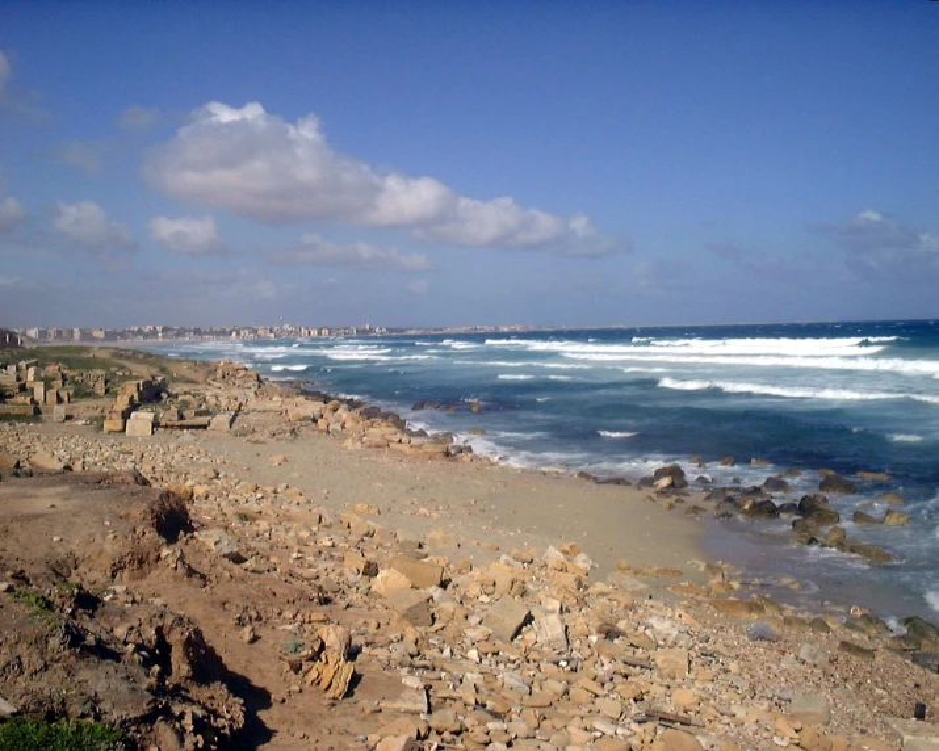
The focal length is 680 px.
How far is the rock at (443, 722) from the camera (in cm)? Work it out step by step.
Edge pixels: (429, 722), (462, 722)
Physical size ≈ 27.4 cm
Size in pixels = 462 − 429 = 33 px
Depth = focal length × physical size / size in pixels = 680 × 27.4 / 33 = 564.6 cm
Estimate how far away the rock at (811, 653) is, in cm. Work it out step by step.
Edge pixels: (798, 656), (827, 657)
Physical size ≈ 36.1 cm
Size in pixels = √((827 − 798)² + (657 − 656)²) = 29 px
Depth = focal length × physical size / size in pixels = 680 × 36.1 / 29 = 846.5 cm
